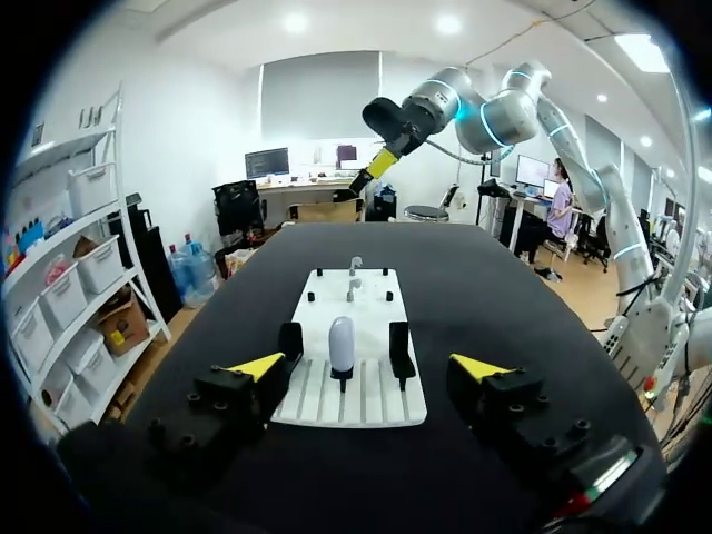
Input: i need the depth for the spot at pixel (343, 197)
Answer in a sentence.
Output: Measured from the camera, the spot at pixel (343, 197) is 2.39 meters away.
Input: What distance is the spot at pixel (318, 127) from the camera at? Answer in a sentence.
Output: The spot at pixel (318, 127) appears at a camera distance of 2.44 meters.
Input: Give me the difference in range between the spot at pixel (342, 83) and the spot at pixel (443, 401), the first being farther. Answer in a sentence.
Output: How much farther the spot at pixel (342, 83) is than the spot at pixel (443, 401) from the camera: 1.98 meters.
